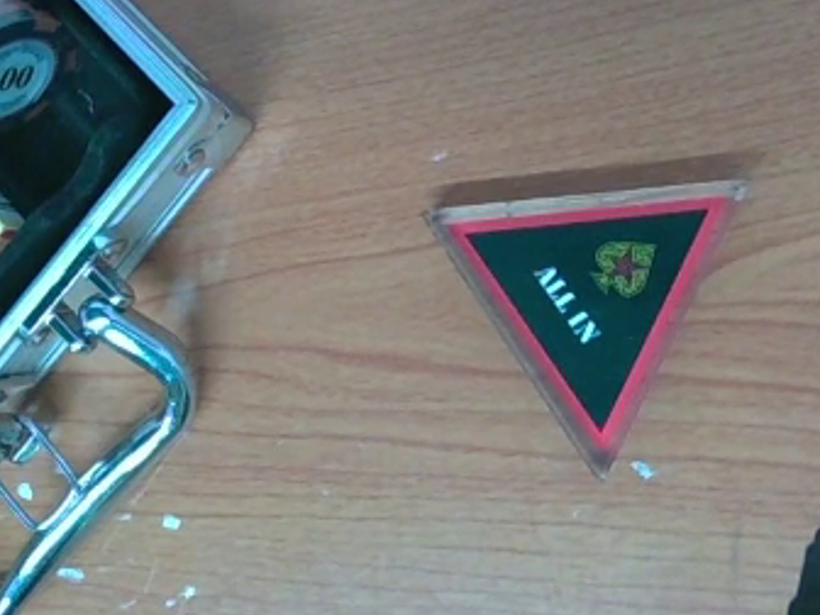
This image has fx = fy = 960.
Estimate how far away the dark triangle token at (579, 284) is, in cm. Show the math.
Physical size ≈ 5.7 cm
Edge pixels: (434, 213), (671, 329)
Size in pixels = √((671 - 434)² + (329 - 213)²) = 264 px
Distance from the camera = focal length × physical size / size in pixels = 960 × 5.7 / 264 = 20.7 cm
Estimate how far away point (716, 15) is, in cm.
20.7
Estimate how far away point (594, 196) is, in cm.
21.1
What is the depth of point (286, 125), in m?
0.239
